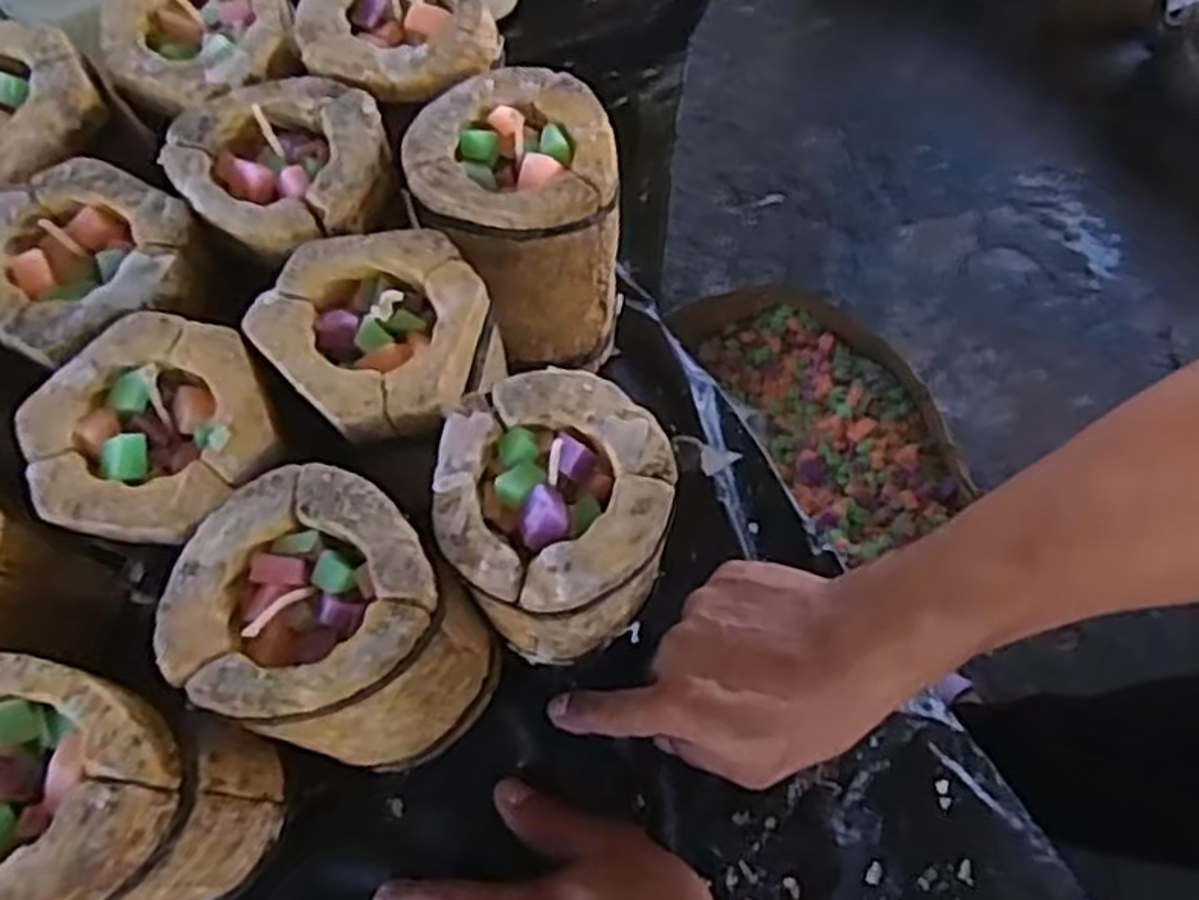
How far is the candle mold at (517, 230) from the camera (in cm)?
48.0
